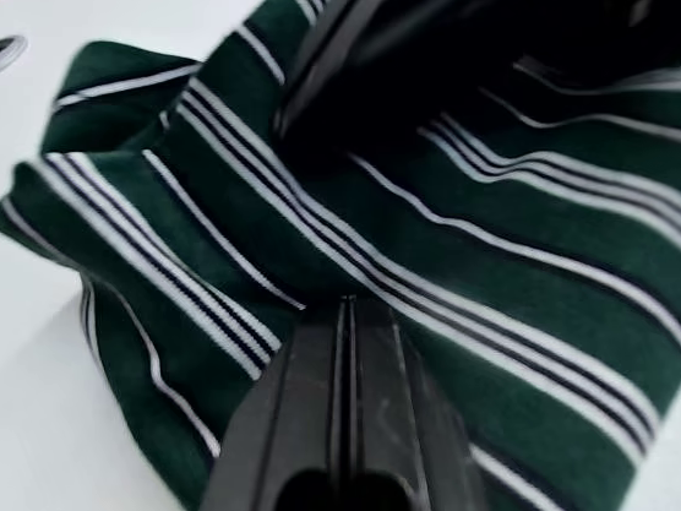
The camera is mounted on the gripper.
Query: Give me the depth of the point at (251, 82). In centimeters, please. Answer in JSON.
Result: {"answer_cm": 10.6}
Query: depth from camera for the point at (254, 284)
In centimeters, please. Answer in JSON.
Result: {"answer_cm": 9.9}
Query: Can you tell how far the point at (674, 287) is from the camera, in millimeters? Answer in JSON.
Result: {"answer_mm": 83}
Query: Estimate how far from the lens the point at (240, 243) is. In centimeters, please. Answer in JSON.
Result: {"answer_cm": 10.1}
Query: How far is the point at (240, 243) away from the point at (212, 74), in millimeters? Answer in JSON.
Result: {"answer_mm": 49}
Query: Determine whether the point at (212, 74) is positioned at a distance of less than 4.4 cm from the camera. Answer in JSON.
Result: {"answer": false}
